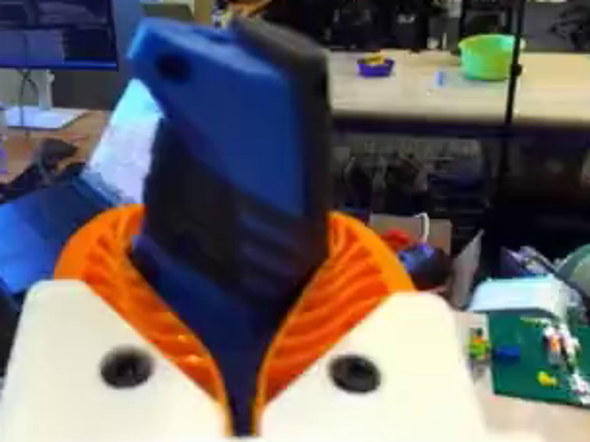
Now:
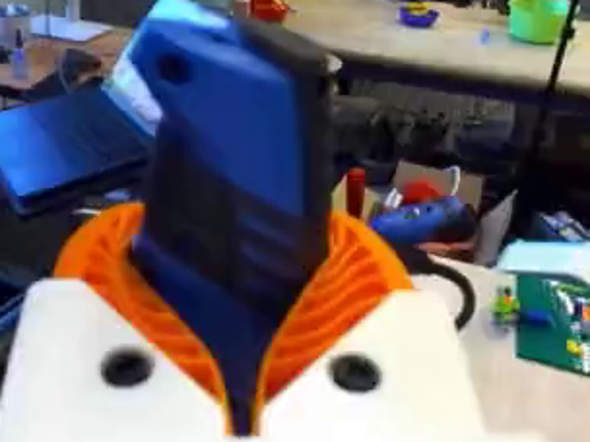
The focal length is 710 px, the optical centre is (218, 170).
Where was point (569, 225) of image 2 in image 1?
[534, 259]
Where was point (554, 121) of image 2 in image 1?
[516, 152]
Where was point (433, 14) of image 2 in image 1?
[389, 63]
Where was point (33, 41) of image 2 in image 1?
[10, 134]
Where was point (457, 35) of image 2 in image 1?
[414, 81]
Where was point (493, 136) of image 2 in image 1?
[465, 170]
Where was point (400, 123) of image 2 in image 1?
[373, 168]
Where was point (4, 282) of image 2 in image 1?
hidden
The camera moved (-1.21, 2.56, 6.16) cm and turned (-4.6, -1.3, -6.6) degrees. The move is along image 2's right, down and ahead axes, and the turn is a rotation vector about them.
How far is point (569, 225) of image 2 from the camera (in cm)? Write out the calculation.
In image 1: (534, 259)
Lens distortion: small
Corrected for the turn = (534, 259) rotated by (4.6, 1.3, 6.6) degrees = (541, 239)
Disparity in x = 541 − 569 = -28 px
Pixels from centre = 541 − 218 = 323 px
Depth = (focal length × move right − pixels from centre × move ahead) / disparity = (710 × (-1.21) − 323 × 6.16) / (-28) = (-859.1 − 1989.68) / (-28) = -2848.78 / (-28) = 101.7 cm
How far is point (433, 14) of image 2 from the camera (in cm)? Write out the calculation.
In image 1: (389, 63)
Lens distortion: small
Corrected for the turn = (389, 63) rotated by (4.6, 1.3, 6.6) degrees = (423, 25)
Disparity in y = 25 − 14 = 11 px
Pixels from centre = 25 − 170 = -145 px
Depth = (focal length × move down − pixels from centre × move ahead) / disparity = (710 × 2.56 − (-145) × 6.16) / 11 = (1817.6 − (-893.2)) / 11 = 2710.8 / 11 = 246.4 cm
